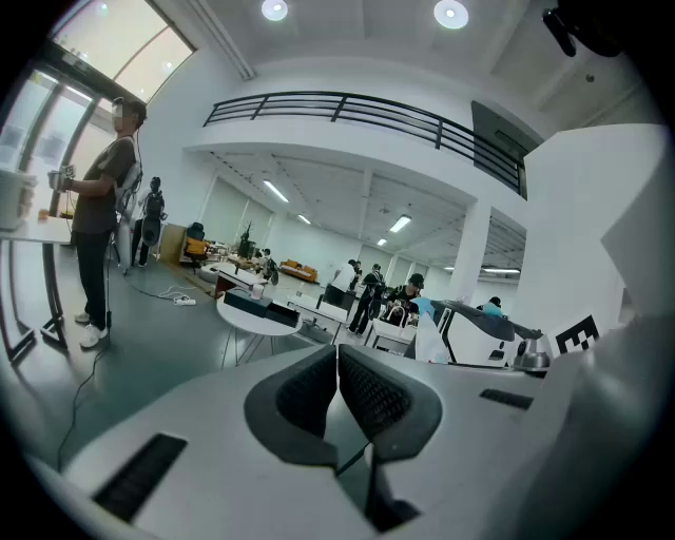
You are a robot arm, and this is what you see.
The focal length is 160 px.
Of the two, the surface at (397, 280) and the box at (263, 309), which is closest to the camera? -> I'd say the box at (263, 309).
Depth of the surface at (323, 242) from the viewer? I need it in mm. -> Estimated at 5736 millimetres.
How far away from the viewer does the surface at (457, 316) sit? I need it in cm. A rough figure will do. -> Close to 97 centimetres.
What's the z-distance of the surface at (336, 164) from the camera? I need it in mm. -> About 2546 millimetres from the camera.
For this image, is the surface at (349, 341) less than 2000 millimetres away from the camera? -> Nope.
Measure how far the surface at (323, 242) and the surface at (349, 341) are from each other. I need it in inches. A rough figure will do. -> ~146 inches
